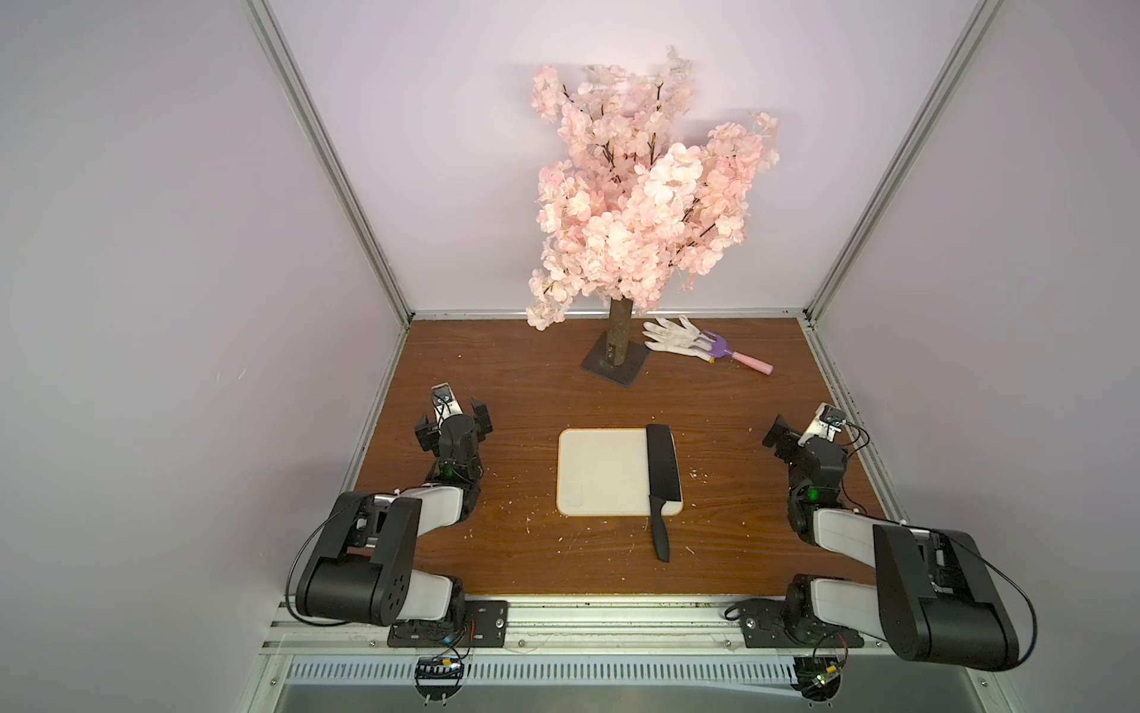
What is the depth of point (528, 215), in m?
0.644
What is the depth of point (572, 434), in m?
0.991
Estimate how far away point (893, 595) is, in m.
0.446
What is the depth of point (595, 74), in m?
0.754
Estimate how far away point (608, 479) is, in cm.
90.9
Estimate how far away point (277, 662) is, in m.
0.724
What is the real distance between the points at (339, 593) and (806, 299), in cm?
127.5
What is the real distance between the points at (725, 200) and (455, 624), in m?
0.825
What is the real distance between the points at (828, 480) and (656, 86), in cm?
73.3
